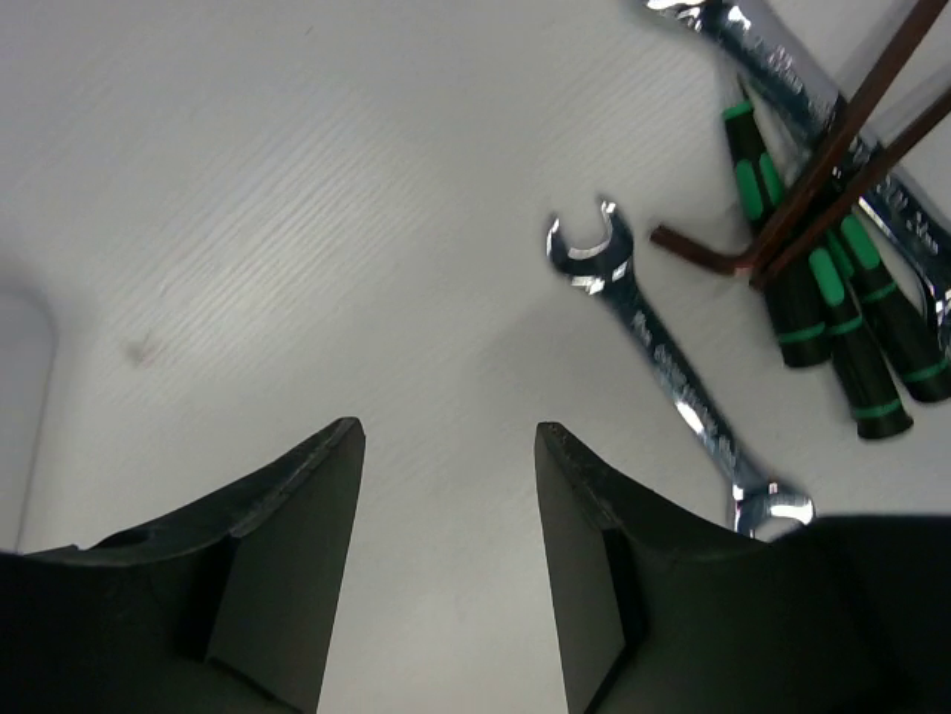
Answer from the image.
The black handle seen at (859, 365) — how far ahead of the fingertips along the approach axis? 5.4 centimetres.
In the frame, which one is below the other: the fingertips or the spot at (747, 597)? The spot at (747, 597).
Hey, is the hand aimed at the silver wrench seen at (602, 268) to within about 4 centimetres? No.
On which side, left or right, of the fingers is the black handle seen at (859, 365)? Right.
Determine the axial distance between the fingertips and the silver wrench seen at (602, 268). 8.6 centimetres.
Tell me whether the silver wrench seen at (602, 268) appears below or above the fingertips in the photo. Above.
